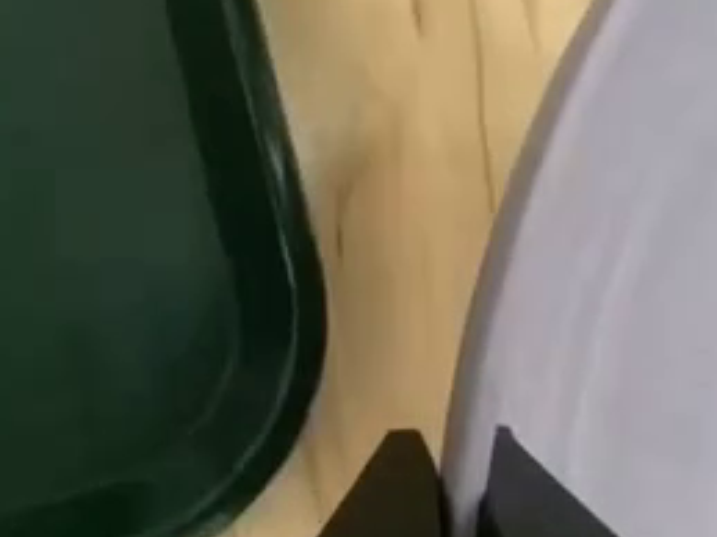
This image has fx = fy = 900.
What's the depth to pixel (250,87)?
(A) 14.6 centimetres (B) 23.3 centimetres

B

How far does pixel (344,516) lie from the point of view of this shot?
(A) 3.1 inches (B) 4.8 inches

A

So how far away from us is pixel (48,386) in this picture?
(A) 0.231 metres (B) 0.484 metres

A

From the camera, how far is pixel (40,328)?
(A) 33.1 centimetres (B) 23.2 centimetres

B

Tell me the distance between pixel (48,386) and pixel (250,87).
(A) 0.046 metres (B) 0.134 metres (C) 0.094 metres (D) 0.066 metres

C

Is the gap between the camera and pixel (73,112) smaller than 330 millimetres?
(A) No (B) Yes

B

